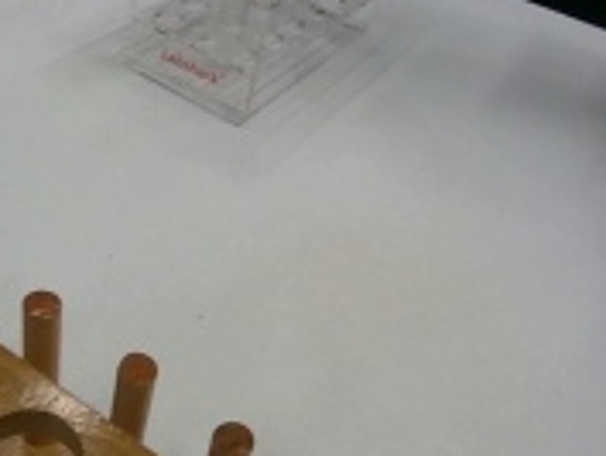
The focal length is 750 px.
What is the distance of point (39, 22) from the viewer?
0.42 metres

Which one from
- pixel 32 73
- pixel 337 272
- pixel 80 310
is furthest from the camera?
pixel 32 73

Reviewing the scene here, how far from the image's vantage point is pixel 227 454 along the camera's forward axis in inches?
6.66

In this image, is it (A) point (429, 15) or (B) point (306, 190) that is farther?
(A) point (429, 15)

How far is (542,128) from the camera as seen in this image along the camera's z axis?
453 mm

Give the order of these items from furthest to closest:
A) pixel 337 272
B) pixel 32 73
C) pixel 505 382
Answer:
pixel 32 73 → pixel 337 272 → pixel 505 382

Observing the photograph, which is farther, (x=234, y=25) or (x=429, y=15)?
(x=429, y=15)

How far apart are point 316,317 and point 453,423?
65 millimetres

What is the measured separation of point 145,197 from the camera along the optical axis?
1.096ft

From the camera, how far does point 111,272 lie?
0.973ft

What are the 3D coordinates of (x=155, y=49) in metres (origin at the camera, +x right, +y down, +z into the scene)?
(-0.086, -0.103, 0.421)

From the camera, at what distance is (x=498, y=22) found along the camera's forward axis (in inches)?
21.73

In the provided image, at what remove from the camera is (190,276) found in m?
0.31

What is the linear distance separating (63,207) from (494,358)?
0.19 m

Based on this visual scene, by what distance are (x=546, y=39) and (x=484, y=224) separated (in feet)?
0.77

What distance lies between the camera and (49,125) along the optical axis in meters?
0.35

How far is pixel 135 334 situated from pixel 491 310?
0.502 feet

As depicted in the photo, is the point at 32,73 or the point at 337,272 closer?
the point at 337,272

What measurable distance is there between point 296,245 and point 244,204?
3.2cm

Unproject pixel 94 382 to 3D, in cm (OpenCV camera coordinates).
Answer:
(-7.4, 5.4, 25.8)

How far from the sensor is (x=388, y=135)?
413 mm

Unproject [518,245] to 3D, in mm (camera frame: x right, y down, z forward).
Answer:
(101, 8, 368)

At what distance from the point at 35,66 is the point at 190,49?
0.280 ft
